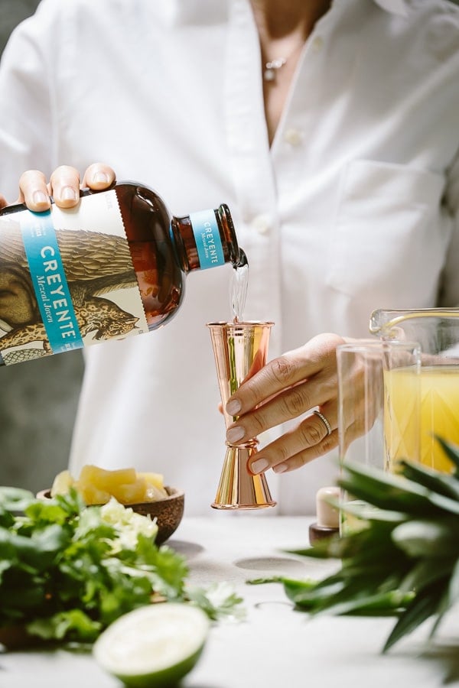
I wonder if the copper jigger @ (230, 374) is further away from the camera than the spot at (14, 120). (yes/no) no
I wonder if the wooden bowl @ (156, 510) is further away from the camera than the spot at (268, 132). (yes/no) no
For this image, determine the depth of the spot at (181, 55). 104.7 centimeters
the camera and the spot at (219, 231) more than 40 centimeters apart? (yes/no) yes
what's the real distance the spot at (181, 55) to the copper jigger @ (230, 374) 39.3 centimeters
